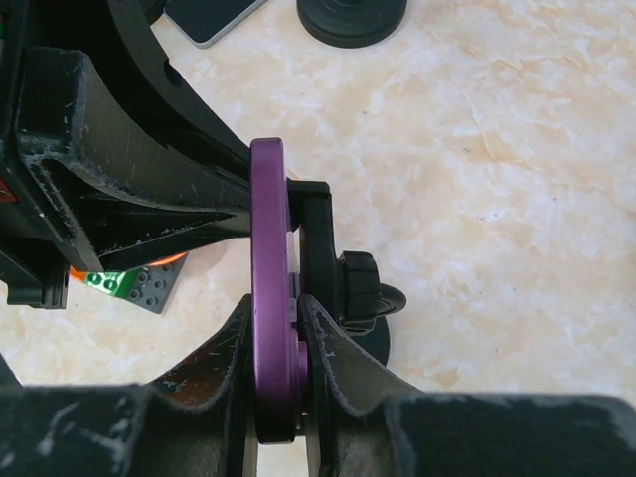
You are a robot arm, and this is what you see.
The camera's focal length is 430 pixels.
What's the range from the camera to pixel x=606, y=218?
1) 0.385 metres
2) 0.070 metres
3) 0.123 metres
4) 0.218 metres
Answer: 1
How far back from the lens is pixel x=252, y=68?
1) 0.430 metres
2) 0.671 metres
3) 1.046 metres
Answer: 1
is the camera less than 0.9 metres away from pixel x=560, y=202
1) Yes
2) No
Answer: 1
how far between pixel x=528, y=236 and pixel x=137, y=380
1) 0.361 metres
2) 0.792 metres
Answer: 1
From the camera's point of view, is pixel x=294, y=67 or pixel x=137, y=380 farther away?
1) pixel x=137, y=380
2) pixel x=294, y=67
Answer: 2
